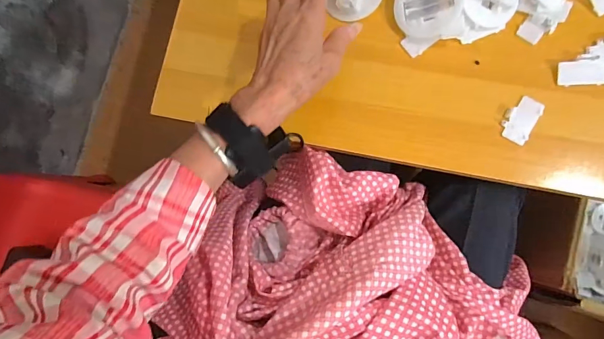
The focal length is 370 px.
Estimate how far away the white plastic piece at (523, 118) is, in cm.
37.1
